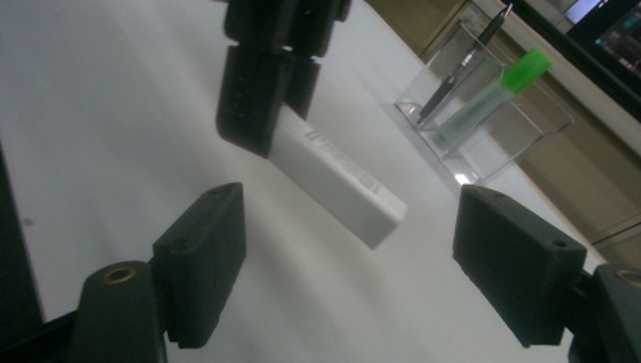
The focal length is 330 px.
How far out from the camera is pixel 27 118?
147 mm

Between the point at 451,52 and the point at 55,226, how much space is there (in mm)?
328

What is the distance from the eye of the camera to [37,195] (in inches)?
5.13

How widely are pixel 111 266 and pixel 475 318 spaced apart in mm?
227

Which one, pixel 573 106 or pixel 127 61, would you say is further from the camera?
pixel 573 106

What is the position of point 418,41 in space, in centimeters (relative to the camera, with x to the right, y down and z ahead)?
(53.0, -75.8, 177.3)

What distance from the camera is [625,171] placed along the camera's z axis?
1319mm

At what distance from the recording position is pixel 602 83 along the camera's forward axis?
1.167m

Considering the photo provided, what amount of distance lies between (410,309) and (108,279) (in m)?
0.174

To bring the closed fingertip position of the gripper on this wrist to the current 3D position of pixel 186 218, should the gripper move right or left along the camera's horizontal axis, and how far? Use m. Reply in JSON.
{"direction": "left", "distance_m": 0.040}

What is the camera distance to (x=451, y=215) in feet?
0.944

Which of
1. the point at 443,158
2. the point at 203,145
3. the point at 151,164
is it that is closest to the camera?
the point at 151,164

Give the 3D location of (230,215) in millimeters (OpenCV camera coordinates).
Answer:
(-24, 9, 87)

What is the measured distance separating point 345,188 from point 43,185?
0.124 meters

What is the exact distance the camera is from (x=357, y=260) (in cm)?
19.9

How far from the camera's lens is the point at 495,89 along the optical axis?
291 millimetres

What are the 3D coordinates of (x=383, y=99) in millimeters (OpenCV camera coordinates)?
(70, -91, 362)

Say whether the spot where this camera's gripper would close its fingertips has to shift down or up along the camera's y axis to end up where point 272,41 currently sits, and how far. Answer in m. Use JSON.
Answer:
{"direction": "up", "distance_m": 0.052}

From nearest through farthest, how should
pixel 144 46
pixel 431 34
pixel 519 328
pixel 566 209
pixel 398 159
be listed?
1. pixel 519 328
2. pixel 144 46
3. pixel 398 159
4. pixel 566 209
5. pixel 431 34

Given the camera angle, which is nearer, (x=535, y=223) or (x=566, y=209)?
(x=535, y=223)

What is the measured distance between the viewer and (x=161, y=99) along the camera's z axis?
195 millimetres

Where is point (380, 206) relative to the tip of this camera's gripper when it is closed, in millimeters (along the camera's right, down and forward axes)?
(15, 3, 17)

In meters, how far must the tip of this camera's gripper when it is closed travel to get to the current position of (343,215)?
0.024

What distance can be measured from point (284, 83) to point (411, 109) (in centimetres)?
25.9

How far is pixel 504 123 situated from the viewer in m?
0.290

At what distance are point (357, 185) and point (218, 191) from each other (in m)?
0.058
